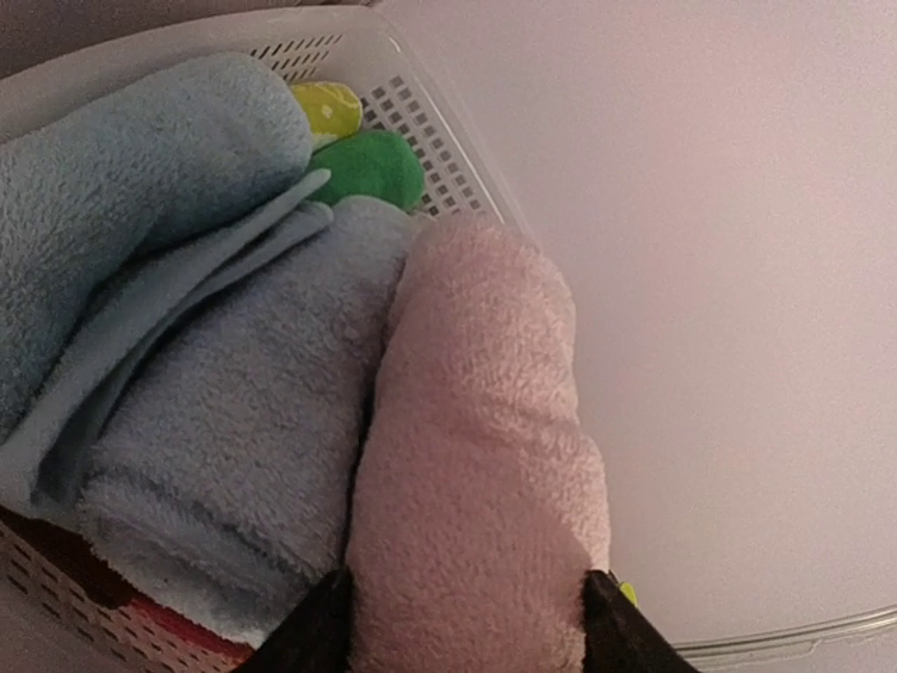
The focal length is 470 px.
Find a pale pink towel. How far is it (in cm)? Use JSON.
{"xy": [481, 526], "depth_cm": 8.9}
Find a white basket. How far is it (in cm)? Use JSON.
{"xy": [346, 45], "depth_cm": 24.4}
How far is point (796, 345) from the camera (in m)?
0.353
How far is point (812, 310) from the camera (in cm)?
32.8
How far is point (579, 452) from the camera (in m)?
0.107
